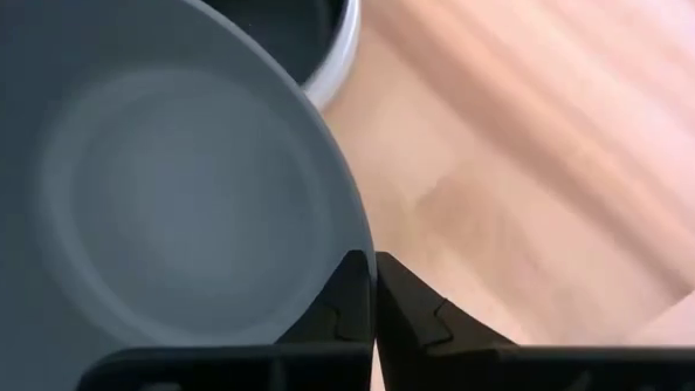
Prompt: From the point at [250, 141], how far is the point at [507, 245]?
(1) 29.9 cm (2) 18.8 cm (3) 47.6 cm
Response: 2

Prompt: From the point at [213, 83], how far is the point at [212, 285]?
(1) 2.0 cm (2) 7.5 cm (3) 1.0 cm (4) 3.8 cm
Response: 2

Prompt: From the point at [206, 311], how far is the point at [94, 292]?
(1) 4.9 cm (2) 8.9 cm
Response: 1

Prompt: How far does the camera sit from the point at [575, 95]?
(1) 40.4 cm (2) 14.6 cm (3) 24.3 cm (4) 8.8 cm
Response: 3

Prompt: depth from camera for the point at [250, 141]
(1) 4.3 cm (2) 2.5 cm (3) 7.5 cm (4) 13.1 cm
Response: 4

Prompt: how much farther is the point at [507, 245] compared to the point at [213, 83]
(1) 6.9 cm (2) 21.9 cm (3) 38.9 cm (4) 12.3 cm
Response: 4

Prompt: Tell me the distance from the viewpoint to the point at [94, 292].
(1) 15.2 cm (2) 30.3 cm
Response: 1

